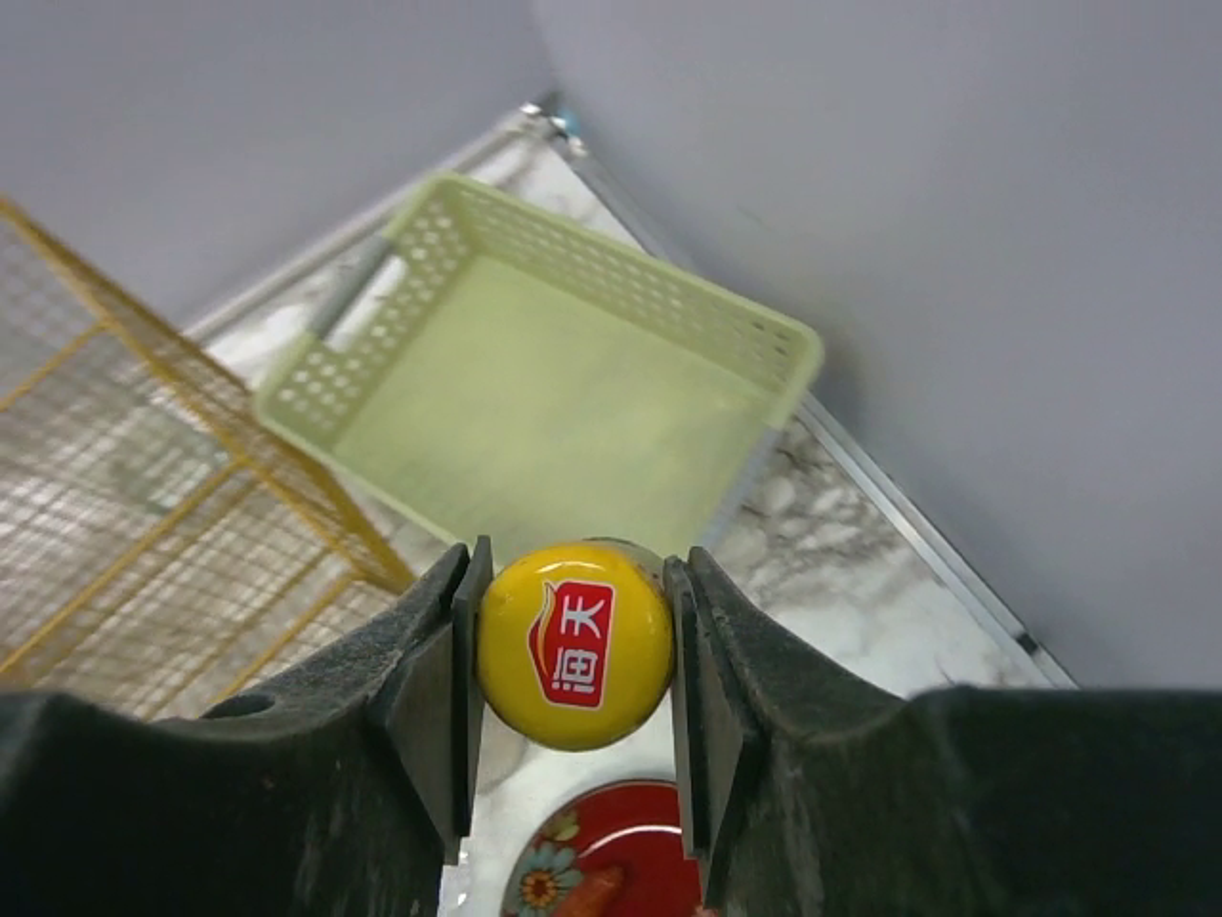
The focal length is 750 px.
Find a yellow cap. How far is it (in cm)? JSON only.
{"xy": [575, 619], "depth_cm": 11.2}
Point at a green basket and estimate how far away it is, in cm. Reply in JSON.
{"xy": [541, 386], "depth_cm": 52.9}
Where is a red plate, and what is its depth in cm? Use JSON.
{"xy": [604, 858], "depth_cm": 40.8}
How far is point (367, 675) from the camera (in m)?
0.082
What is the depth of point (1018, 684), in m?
0.417
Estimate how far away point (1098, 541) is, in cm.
35.3
